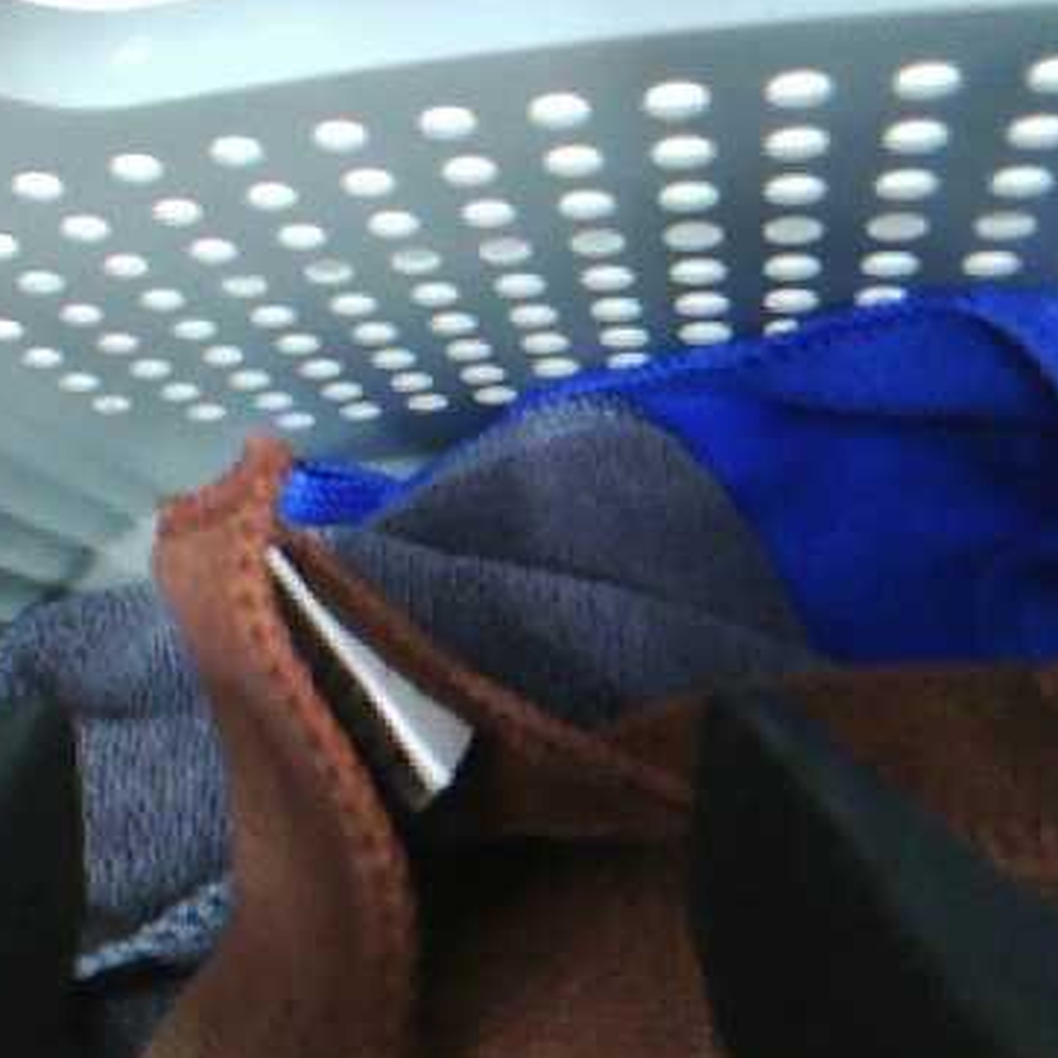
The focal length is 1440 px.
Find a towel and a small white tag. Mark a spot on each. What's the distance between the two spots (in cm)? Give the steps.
Towel: at (302, 957), depth: about 13.2 cm
Small white tag: at (381, 699), depth: about 13.3 cm
Difference across the image: about 2.4 cm
Depth difference = 13.3 - 13.2 = 0.1 cm
Total distance = sqrt(difference across the image^2 + depth difference^2) = sqrt(2.4^2 + 0.1^2) = 2.4 cm
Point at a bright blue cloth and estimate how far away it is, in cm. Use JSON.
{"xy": [971, 442], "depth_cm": 17.8}
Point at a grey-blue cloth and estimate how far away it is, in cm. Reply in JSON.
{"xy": [577, 556], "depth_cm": 18.6}
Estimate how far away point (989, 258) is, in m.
0.156
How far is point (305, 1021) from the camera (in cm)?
13.0
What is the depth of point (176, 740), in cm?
19.0
